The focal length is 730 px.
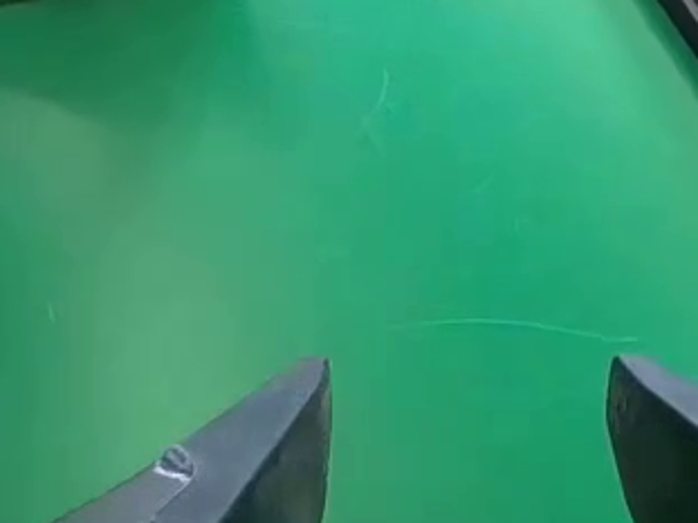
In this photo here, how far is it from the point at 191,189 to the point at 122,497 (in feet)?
1.244

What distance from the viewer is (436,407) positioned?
1.243 ft

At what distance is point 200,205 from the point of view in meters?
0.430

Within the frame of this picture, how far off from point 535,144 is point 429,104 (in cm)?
7.0

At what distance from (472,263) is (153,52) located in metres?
0.242

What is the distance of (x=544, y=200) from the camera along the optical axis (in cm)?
42.6

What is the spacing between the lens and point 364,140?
445mm

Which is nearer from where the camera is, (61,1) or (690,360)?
(690,360)

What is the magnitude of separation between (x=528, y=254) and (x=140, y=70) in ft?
0.869

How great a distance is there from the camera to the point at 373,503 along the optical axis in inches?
14.18

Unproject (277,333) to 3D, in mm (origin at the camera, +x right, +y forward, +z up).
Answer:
(-37, 397, -39)

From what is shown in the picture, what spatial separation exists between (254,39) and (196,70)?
43 millimetres

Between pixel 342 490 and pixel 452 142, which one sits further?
pixel 452 142

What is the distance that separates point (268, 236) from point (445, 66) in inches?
6.37

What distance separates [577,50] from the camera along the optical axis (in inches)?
18.54

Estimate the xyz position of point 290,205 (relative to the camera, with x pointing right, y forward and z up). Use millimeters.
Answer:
(-32, 428, 32)

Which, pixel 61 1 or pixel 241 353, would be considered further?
pixel 61 1

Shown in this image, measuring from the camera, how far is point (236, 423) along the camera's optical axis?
0.082m

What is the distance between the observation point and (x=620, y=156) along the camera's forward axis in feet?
1.434

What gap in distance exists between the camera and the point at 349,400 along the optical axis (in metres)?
0.381

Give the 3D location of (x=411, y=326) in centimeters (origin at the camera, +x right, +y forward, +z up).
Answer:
(3.5, 39.7, -3.5)
